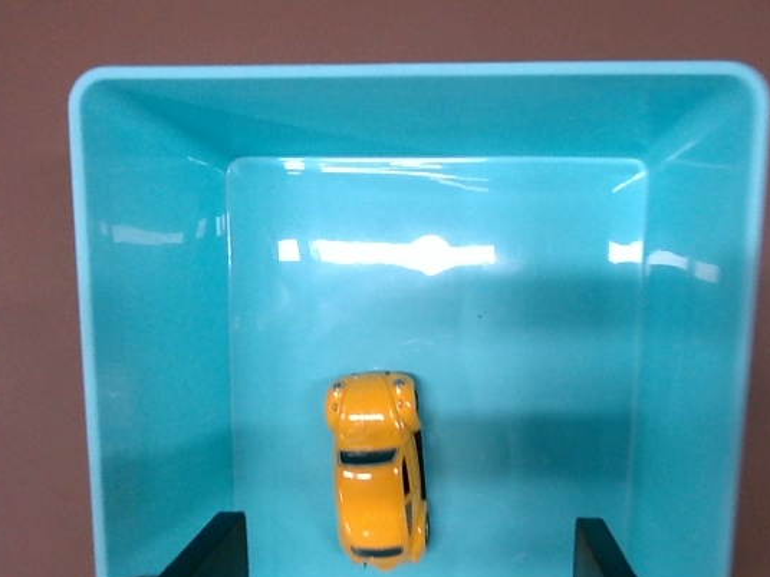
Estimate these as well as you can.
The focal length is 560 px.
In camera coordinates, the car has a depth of 27.3 cm.
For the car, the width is 4.5 cm.
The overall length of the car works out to 10.3 cm.
